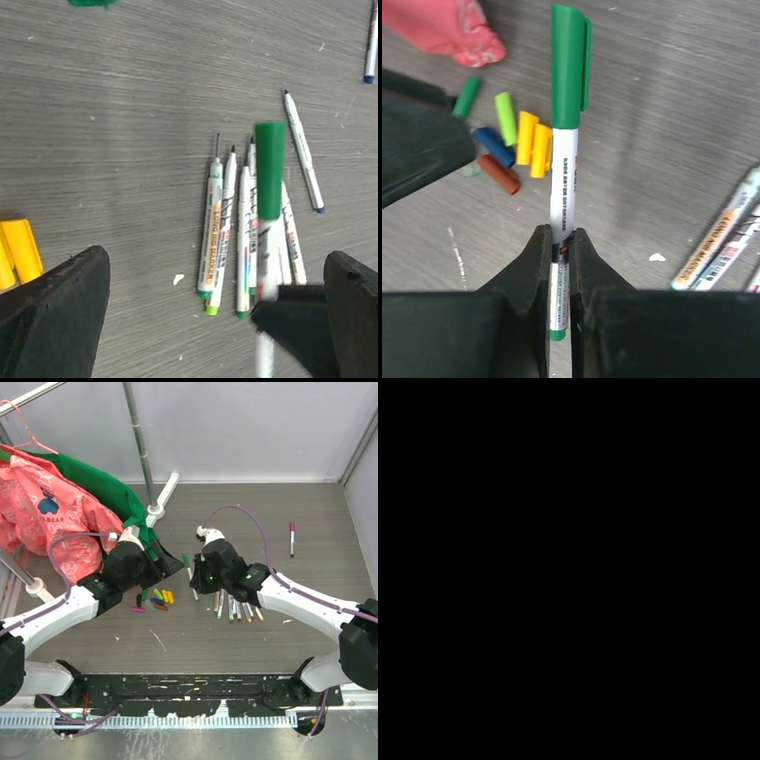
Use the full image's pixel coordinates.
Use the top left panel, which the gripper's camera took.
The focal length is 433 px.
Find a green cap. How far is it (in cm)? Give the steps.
Position in the image: (268, 169)
Opposite edges: (270, 122), (270, 221)
Size in the image = 221 - 122 = 99 px
Actual size ≈ 4.1 cm
Distance = focal length × actual size / size in the image = 433 × 4.1 / 99 = 17.9 cm
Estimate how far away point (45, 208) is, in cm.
24.4
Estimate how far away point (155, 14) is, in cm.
28.4
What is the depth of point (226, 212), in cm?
34.1
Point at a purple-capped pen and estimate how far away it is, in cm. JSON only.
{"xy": [376, 19], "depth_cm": 49.5}
